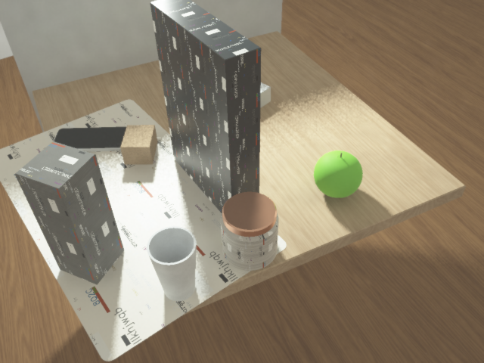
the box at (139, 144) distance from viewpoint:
88.5 cm
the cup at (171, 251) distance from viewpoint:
68.4 cm
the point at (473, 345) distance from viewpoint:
158.4 cm
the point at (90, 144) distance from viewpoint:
94.4 cm
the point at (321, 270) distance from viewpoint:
181.8 cm
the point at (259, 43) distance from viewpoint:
126.1 cm
